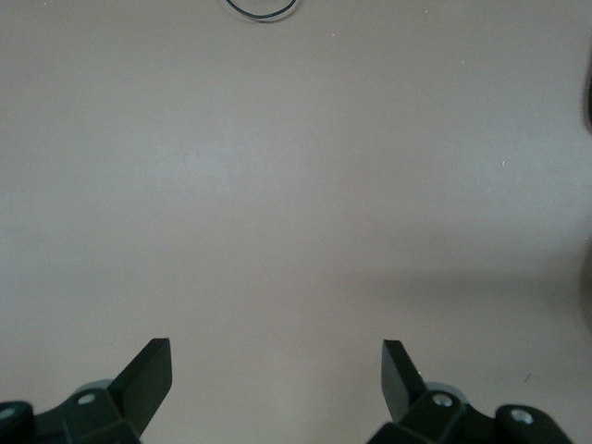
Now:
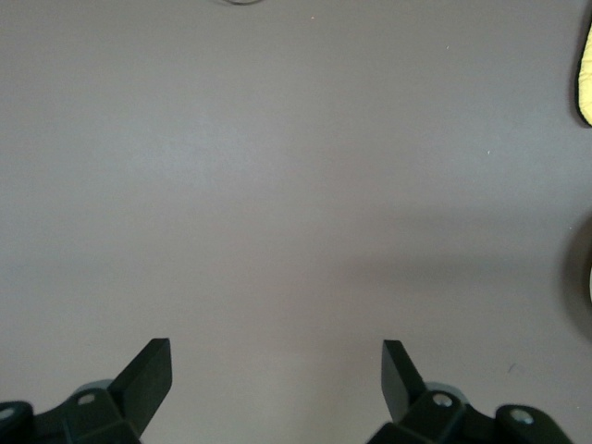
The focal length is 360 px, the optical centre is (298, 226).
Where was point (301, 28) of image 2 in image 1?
[321, 43]
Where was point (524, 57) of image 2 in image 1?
[537, 71]
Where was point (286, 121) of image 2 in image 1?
[305, 131]
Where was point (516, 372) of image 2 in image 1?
[532, 382]
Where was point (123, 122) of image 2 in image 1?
[151, 131]
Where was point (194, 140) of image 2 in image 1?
[218, 148]
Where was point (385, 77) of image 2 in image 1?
[401, 89]
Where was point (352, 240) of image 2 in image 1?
[368, 247]
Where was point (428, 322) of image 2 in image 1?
[443, 329]
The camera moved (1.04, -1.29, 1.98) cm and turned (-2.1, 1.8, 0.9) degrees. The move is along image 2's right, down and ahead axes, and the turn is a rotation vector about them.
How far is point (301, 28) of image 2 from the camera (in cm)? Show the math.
In image 1: (321, 43)
Lens distortion: small
With the camera's turn undone = (321, 43) rotated by (2.1, -1.8, -0.9) degrees = (307, 26)
Disparity in x = 307 - 301 = 6 px, too small to triangulate
Depth by eye ≈ 57.0 cm
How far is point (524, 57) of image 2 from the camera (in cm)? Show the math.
In image 1: (537, 71)
Lens distortion: small
With the camera's turn undone = (537, 71) rotated by (2.1, -1.8, -0.9) degrees = (522, 55)
Disparity in x = 522 - 524 = -2 px, too small to triangulate
Depth by eye ≈ 56.1 cm
